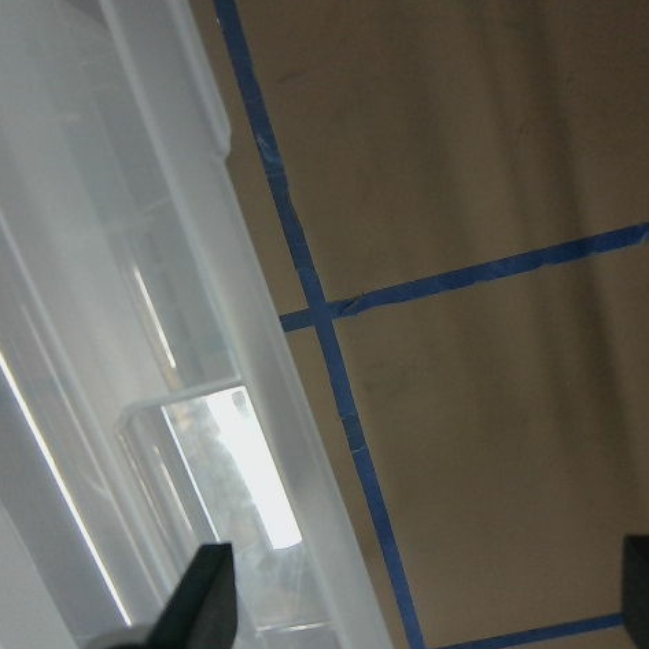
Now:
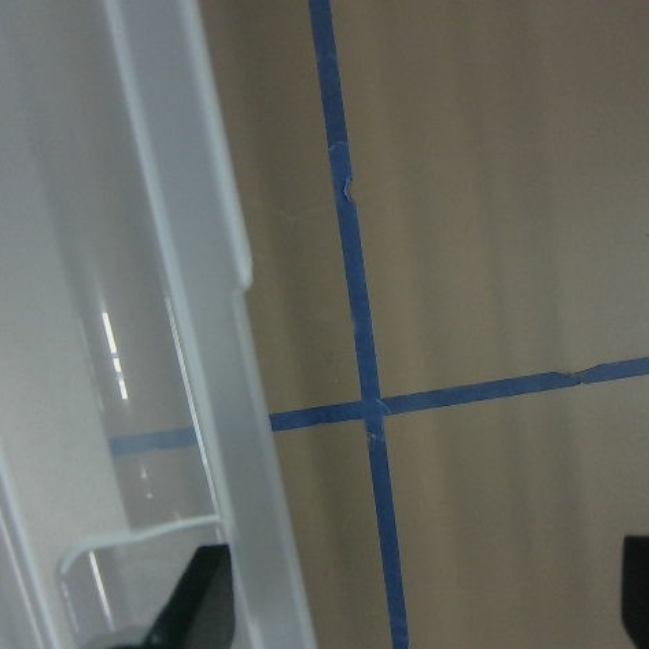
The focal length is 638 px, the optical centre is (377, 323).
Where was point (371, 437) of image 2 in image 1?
out of view
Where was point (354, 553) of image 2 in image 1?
out of view
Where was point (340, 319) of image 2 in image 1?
out of view
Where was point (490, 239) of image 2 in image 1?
out of view
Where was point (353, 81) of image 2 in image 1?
out of view
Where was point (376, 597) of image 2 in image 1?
out of view
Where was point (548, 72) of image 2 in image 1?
out of view
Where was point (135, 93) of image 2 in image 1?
out of view
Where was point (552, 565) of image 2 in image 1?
out of view
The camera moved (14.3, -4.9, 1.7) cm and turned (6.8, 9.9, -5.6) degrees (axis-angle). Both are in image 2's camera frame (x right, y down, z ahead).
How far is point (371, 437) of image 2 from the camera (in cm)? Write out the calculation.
Same point in image 1: out of view, so can't triangulate
Estimated depth ~ 34.1 cm
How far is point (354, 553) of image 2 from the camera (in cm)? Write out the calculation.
Same point in image 1: out of view, so can't triangulate
Estimated depth ~ 35.3 cm
